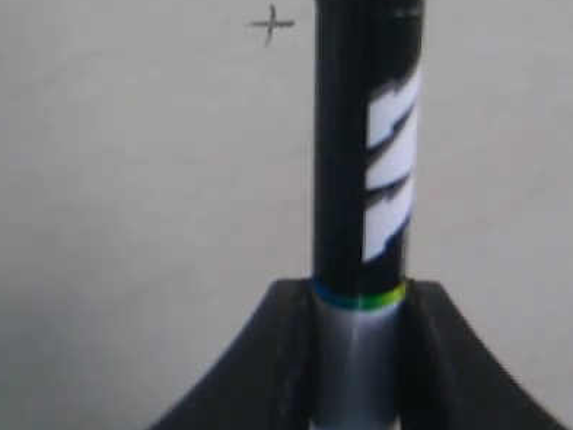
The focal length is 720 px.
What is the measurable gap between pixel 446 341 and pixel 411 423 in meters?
0.014

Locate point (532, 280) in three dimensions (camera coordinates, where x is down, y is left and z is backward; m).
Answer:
(0.015, -0.056, -0.162)

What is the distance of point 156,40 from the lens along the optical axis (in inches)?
6.33

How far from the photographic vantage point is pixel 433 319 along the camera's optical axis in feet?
0.325

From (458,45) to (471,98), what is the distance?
0.47 inches

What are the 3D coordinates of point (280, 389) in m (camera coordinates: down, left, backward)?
(0.020, 0.001, -0.085)

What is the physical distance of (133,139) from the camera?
0.547 feet

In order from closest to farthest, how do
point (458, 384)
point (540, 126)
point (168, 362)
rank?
point (458, 384)
point (540, 126)
point (168, 362)

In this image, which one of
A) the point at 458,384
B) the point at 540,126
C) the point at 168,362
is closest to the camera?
the point at 458,384

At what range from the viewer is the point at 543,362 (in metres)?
0.166

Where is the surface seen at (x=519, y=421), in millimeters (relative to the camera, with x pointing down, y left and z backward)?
(22, -25, -78)

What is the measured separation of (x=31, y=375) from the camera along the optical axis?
0.599 feet

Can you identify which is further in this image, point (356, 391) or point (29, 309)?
point (29, 309)

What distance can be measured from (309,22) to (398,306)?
79 millimetres

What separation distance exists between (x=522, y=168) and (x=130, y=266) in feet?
0.305

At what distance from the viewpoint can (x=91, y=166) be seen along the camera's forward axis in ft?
0.556

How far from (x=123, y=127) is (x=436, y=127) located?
7.1 centimetres

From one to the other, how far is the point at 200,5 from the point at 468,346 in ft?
0.325

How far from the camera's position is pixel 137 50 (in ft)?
0.531

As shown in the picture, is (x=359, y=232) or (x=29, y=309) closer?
(x=359, y=232)

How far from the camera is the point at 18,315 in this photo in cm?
18.0

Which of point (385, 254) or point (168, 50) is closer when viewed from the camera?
point (385, 254)

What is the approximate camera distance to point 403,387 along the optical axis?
4.17 inches
